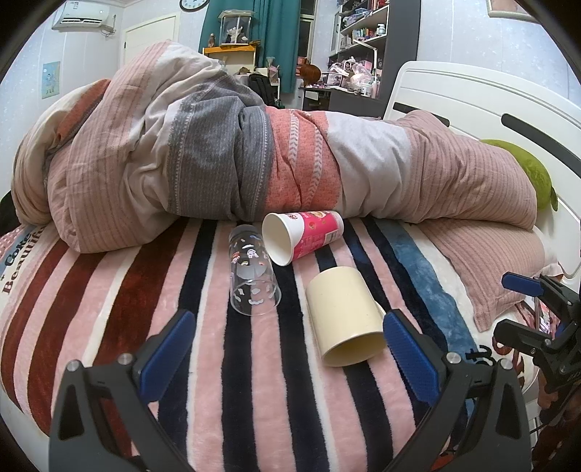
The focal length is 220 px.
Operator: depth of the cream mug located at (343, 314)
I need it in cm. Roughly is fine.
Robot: ~21 centimeters
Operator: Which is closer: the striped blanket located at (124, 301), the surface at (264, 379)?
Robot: the surface at (264, 379)
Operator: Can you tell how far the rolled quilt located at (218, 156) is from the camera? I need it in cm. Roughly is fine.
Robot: ~29 centimeters
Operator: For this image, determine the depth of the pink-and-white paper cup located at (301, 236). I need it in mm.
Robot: ~318 millimeters
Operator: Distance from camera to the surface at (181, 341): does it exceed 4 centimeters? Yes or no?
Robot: yes
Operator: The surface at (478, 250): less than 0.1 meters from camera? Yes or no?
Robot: no
